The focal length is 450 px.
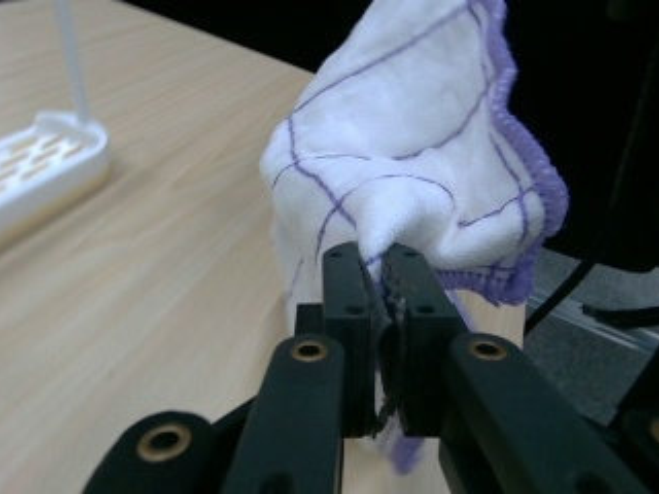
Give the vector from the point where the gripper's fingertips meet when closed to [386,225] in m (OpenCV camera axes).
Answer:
(0.005, -0.014, 0.012)

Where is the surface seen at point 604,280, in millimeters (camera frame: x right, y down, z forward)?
(861, 106, 1383)

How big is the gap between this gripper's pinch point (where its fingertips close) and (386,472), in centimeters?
13.0

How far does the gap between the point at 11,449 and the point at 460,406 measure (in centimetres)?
19.2

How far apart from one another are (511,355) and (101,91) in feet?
1.401

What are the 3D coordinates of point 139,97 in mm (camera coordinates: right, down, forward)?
(-170, -134, 400)

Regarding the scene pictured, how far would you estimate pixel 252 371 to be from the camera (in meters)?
0.224

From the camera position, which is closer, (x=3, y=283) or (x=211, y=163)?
(x=3, y=283)

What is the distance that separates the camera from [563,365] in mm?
1105

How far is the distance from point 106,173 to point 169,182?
1.62 inches

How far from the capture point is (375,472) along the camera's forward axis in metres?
0.200

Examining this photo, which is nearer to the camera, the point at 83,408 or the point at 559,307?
the point at 83,408

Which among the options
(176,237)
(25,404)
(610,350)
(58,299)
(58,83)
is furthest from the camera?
(610,350)

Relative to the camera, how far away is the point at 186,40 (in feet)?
1.705

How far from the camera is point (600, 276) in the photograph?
1398mm

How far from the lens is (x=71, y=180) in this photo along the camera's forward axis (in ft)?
0.902

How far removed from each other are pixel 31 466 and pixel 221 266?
0.132 meters

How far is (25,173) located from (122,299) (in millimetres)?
114

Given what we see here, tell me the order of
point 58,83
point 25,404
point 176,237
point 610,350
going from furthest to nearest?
point 610,350 > point 58,83 > point 176,237 > point 25,404

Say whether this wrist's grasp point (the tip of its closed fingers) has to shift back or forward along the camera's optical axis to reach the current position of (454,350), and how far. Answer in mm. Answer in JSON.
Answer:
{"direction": "back", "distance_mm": 43}

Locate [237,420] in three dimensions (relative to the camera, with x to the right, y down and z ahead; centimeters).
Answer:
(-1.3, 2.5, 6.5)

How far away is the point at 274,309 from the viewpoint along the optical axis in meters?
0.256

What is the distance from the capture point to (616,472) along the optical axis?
0.047 metres

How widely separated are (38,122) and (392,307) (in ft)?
1.047

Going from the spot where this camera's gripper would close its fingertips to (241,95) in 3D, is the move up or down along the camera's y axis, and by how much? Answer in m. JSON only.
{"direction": "up", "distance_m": 0.158}

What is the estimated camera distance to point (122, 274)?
0.251m

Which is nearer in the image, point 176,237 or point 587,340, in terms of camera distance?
point 176,237
